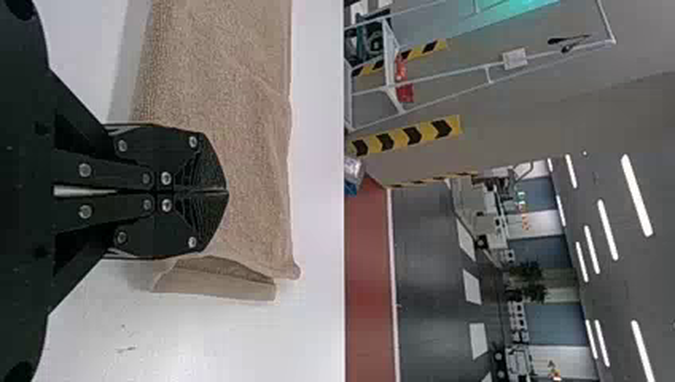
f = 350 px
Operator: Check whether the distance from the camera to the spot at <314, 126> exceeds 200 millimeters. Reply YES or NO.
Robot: YES
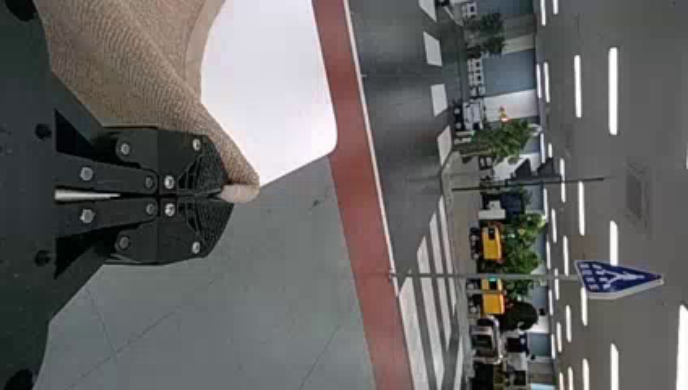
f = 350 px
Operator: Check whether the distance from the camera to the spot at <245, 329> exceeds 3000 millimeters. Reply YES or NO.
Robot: NO
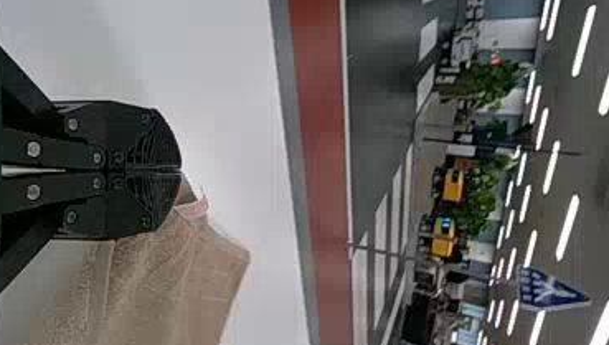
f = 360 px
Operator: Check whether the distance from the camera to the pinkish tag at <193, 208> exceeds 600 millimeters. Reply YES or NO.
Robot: NO
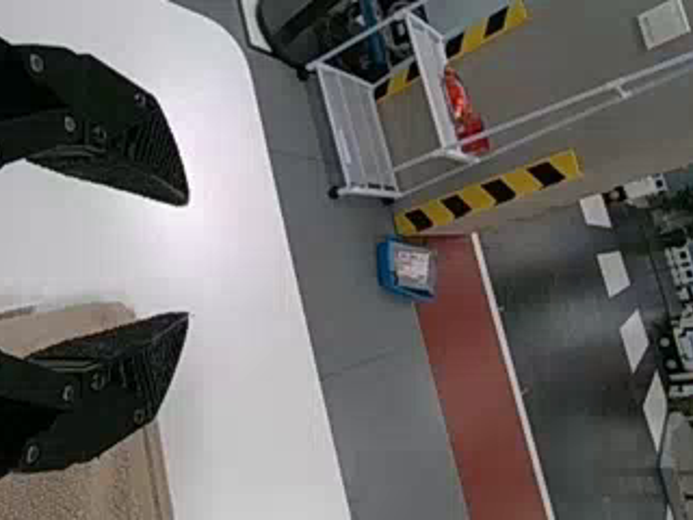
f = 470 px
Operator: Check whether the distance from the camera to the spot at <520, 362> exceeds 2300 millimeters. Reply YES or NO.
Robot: YES
